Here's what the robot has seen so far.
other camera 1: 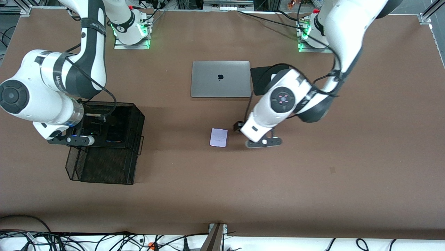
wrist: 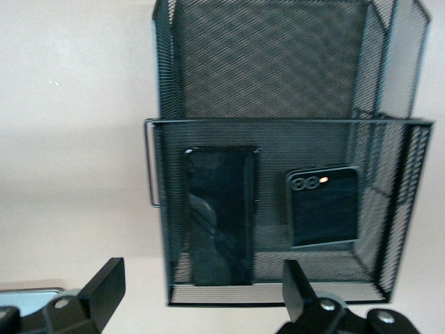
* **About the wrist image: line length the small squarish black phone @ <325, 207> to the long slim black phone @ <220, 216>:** 105 mm
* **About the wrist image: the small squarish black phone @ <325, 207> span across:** 71 mm
